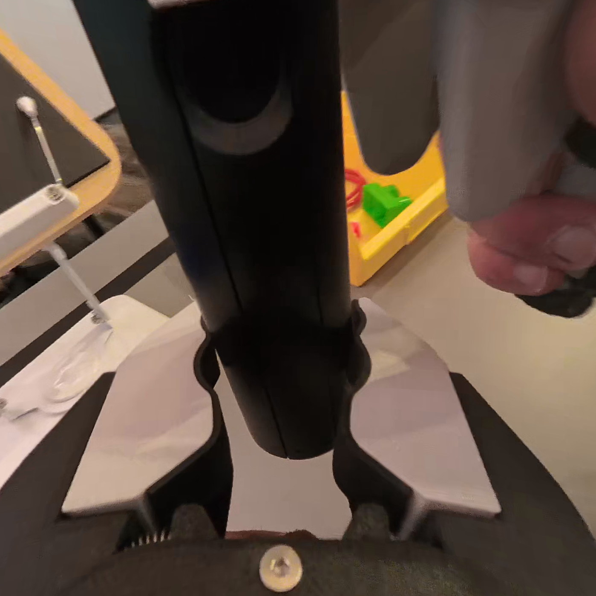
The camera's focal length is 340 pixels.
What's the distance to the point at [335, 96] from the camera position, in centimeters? Around 6.7 centimeters.
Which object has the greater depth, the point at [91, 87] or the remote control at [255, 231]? The point at [91, 87] is farther.
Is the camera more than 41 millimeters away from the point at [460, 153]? yes
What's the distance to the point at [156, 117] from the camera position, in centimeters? About 6.1 centimeters.
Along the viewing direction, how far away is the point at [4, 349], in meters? Estimated at 0.432 meters.
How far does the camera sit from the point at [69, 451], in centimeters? 6.5 centimeters.
